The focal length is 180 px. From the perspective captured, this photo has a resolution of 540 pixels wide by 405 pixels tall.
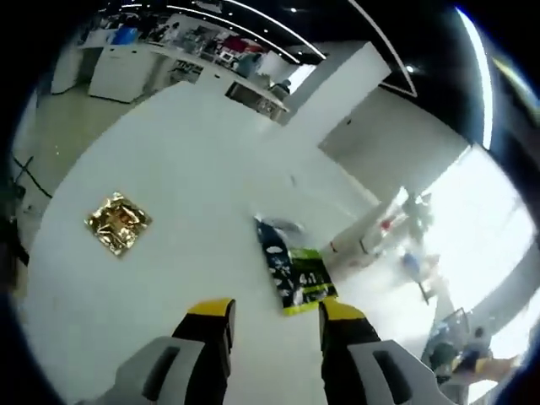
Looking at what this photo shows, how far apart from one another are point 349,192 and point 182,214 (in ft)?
2.620

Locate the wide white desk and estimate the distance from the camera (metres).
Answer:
(169, 168), 0.226 metres

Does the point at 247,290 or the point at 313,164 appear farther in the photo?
the point at 313,164

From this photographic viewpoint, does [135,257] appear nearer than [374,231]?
Yes

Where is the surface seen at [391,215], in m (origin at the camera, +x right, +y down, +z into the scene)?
(0.193, -0.008, 0.261)

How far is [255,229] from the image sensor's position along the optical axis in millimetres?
264

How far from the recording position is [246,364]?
0.132 metres

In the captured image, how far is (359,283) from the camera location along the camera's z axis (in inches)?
13.61

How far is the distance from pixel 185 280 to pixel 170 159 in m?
0.197

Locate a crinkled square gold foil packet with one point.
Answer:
[118, 222]

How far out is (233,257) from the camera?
8.26 inches

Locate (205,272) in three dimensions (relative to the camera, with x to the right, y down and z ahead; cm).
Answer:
(-7.8, 5.6, 17.5)

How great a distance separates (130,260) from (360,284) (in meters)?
0.407

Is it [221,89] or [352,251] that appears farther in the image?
[221,89]

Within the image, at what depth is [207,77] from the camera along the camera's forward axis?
1.367 metres

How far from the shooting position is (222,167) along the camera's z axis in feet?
1.019

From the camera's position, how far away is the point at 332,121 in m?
2.390

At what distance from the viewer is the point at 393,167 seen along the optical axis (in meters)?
2.222

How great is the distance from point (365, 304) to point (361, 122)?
11.092 ft
